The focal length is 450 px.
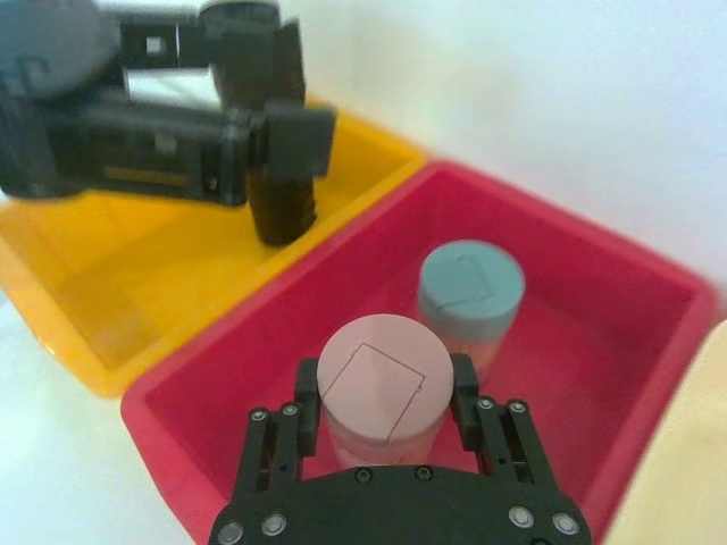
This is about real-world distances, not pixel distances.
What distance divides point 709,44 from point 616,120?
0.159 ft

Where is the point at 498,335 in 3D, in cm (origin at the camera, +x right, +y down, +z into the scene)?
(6.6, 3.1, 22.0)

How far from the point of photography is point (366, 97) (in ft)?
1.12

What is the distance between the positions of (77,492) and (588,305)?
0.31 meters

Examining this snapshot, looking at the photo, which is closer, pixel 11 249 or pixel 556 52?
pixel 556 52

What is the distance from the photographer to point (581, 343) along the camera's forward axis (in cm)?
28.7

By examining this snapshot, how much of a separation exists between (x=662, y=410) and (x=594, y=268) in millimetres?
104

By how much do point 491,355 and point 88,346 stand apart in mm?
202

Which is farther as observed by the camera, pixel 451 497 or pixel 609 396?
pixel 609 396

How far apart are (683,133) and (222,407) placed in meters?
0.27

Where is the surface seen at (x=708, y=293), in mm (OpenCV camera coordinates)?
(179, 11, 230)

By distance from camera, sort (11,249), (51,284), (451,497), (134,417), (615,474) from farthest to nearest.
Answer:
(51,284)
(11,249)
(134,417)
(615,474)
(451,497)

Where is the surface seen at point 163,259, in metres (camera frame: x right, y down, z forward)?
(-0.154, -0.009, 0.343)

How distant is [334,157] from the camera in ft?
1.22

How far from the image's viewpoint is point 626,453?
172 mm

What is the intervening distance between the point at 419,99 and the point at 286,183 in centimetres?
10.9

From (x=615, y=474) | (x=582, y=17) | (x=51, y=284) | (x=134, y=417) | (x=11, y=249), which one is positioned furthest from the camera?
(x=51, y=284)

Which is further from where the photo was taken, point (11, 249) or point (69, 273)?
point (69, 273)

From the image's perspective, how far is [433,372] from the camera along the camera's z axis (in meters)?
0.16

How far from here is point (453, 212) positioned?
1.042 feet

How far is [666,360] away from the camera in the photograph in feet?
0.66

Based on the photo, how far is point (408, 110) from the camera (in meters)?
0.32

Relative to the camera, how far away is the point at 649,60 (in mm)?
209
